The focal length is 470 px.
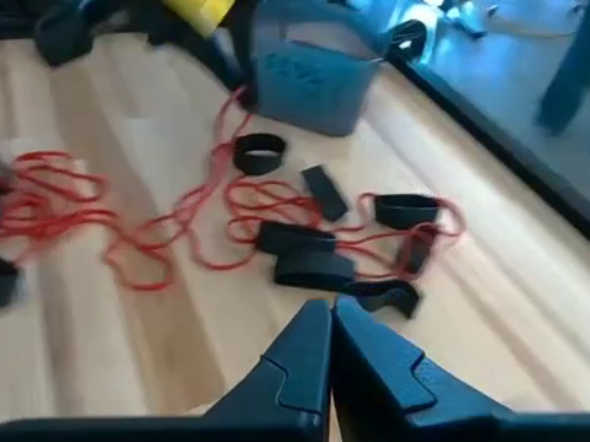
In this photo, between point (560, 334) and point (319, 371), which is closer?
point (319, 371)

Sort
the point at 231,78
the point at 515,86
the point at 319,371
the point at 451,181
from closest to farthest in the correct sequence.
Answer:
1. the point at 319,371
2. the point at 231,78
3. the point at 451,181
4. the point at 515,86

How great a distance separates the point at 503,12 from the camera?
3.406m

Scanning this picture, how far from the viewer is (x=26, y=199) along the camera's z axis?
13.05 inches

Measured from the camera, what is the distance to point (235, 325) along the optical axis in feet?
0.944

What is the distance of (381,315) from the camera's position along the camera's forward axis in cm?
30.8

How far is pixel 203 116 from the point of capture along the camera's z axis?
1.451 ft

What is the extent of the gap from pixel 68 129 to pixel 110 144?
4.1 cm

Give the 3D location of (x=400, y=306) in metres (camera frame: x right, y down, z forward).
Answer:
(0.069, 0.056, 0.305)

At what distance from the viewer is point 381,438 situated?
0.065 meters

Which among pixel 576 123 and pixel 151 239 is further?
pixel 576 123

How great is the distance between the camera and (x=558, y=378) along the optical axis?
293 mm

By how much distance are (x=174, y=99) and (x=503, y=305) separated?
34.2 cm

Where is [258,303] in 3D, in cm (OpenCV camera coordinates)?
(-2.3, 5.3, 30.2)

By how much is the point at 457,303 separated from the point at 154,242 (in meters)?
0.214

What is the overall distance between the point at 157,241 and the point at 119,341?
0.080m

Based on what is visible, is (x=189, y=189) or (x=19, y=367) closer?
(x=19, y=367)

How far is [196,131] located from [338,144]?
0.131m

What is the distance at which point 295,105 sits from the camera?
1.427 ft

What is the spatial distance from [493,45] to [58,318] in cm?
321.8

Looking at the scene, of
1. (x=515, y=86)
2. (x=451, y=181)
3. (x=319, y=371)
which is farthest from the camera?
(x=515, y=86)

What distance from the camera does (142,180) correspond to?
36.8cm

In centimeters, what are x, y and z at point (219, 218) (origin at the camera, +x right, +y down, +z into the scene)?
(-5.6, -0.2, 35.0)
